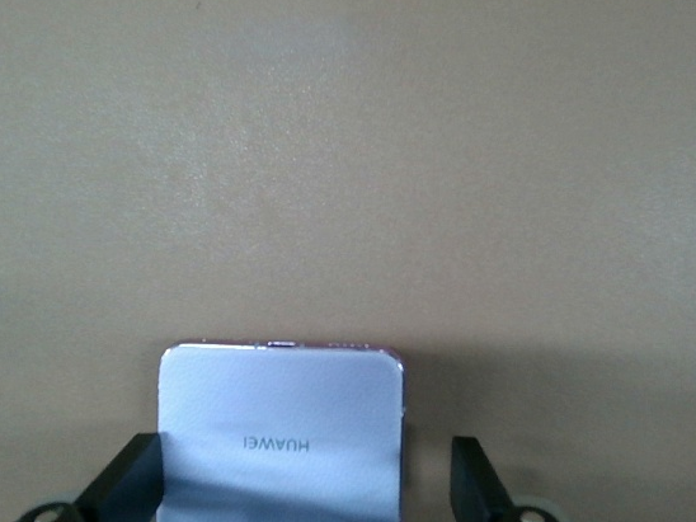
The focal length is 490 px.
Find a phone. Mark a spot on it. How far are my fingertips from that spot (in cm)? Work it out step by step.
Where the fingertips would meet: pixel (311, 448), depth ≈ 16.4 cm
Phone: pixel (282, 432), depth ≈ 14.4 cm
Ahead = object depth − fingertip depth = 14.4 − 16.4 = -2.0 cm
Right of the fingertips ≈ -0.7 cm
Down from the fingertips ≈ -1.2 cm
Straight-line distance = √(ahead² + right² + down²) = √((-2.0)² + (-0.7)² + (-1.2)²) = 2.4 cm
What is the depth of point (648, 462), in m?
0.164
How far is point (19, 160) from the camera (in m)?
0.165
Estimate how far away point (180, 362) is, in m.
0.146
